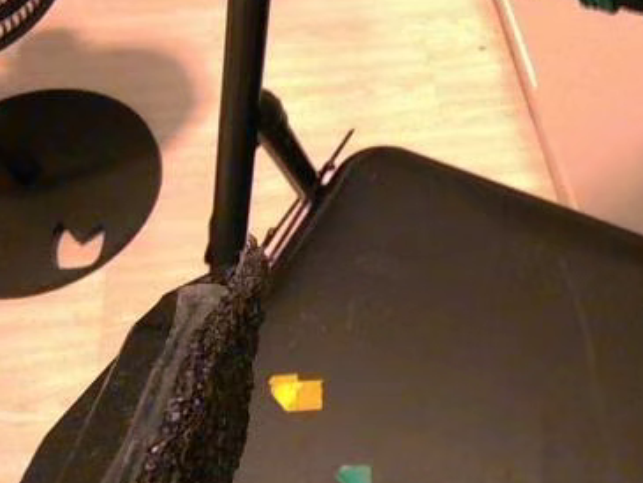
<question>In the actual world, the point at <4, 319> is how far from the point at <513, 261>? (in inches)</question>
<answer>The estimated distance from the point at <513, 261> to the point at <4, 319> is 27.6 inches.</answer>
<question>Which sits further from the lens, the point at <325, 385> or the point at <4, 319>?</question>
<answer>In terms of distance to the camera, between the point at <4, 319> and the point at <325, 385> the larger belongs to the point at <4, 319>.</answer>
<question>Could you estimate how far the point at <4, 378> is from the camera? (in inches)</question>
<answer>The camera depth at the point at <4, 378> is 35.4 inches.</answer>
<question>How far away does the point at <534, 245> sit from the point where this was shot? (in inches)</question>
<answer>The distance from the camera to the point at <534, 245> is 17.9 inches.</answer>
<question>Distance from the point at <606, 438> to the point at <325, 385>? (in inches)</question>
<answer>The distance separating the point at <325, 385> and the point at <606, 438> is roughly 6.3 inches.</answer>
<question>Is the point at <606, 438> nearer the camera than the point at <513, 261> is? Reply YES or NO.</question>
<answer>YES</answer>
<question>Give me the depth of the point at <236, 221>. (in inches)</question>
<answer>Measured from the camera, the point at <236, 221> is 17.4 inches away.</answer>
